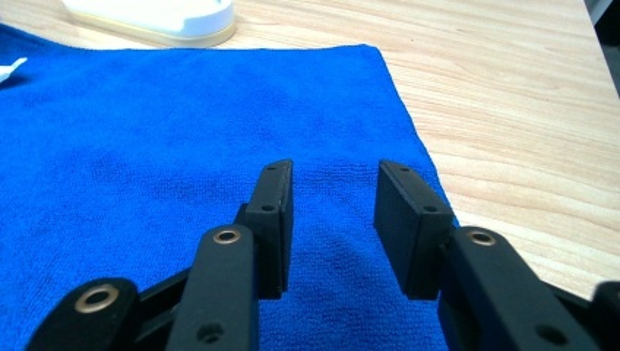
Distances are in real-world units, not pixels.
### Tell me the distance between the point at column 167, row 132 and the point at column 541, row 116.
Around 25.1cm

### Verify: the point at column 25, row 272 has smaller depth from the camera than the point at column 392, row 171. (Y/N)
N

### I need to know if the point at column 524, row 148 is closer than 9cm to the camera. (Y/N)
N

